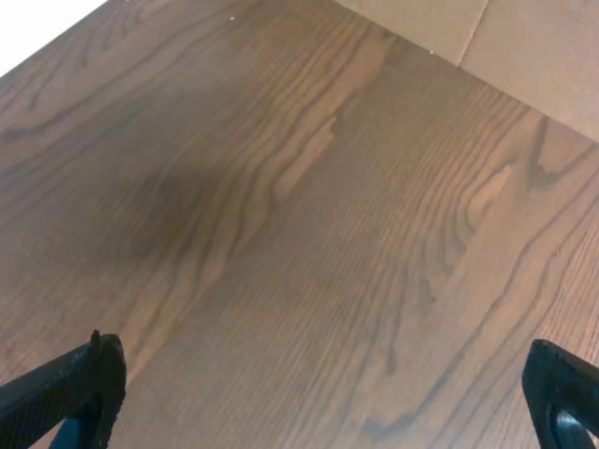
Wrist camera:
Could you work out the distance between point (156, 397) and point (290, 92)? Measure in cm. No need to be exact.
Best guess: 34 centimeters.
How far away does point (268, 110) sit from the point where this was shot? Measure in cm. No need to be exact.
47 centimeters or so.
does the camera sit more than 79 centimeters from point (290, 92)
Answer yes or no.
no
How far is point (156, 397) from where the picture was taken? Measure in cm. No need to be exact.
Around 35 centimeters.
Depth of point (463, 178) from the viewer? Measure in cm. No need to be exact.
Point (463, 178) sits about 43 centimeters away.
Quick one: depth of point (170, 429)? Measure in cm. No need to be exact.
Depth: 34 centimeters.
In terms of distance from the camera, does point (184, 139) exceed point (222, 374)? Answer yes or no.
yes
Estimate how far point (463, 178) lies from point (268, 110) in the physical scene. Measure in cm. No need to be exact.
About 23 centimeters.
